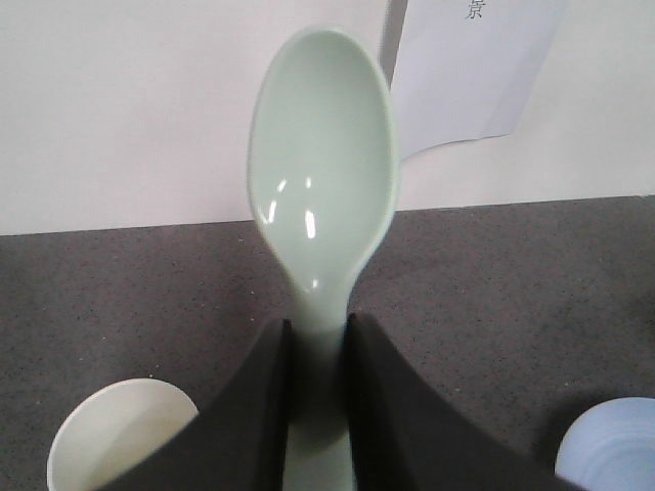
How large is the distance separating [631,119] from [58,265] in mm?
688

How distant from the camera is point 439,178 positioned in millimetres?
628

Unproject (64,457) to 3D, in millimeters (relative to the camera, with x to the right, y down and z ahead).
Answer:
(-145, 134, 290)

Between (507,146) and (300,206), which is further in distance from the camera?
(507,146)

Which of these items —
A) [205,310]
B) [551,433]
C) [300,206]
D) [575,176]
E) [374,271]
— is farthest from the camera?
[575,176]

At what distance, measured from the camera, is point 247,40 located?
0.47 metres

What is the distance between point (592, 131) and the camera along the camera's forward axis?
2.035 feet

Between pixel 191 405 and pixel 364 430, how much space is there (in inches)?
9.83

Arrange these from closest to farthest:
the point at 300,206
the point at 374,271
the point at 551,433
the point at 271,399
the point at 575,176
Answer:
the point at 271,399 < the point at 300,206 < the point at 551,433 < the point at 374,271 < the point at 575,176

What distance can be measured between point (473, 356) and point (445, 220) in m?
0.20

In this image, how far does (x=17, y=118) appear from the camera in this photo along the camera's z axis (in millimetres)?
485

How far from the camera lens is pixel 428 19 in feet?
1.45

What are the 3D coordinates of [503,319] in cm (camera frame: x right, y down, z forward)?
(19.7, 10.1, 53.6)

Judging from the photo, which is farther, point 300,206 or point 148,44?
point 148,44

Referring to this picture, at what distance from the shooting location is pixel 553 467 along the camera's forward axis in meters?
0.42

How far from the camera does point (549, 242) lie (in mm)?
630

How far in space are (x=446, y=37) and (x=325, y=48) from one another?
1.228 feet

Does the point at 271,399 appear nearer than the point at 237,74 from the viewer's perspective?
Yes

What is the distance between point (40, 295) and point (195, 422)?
1.693 ft

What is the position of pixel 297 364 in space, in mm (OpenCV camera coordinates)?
(-4, 31, 110)

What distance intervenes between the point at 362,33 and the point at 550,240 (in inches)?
13.92

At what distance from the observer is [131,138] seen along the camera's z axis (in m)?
0.52

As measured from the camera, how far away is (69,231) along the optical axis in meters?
0.58
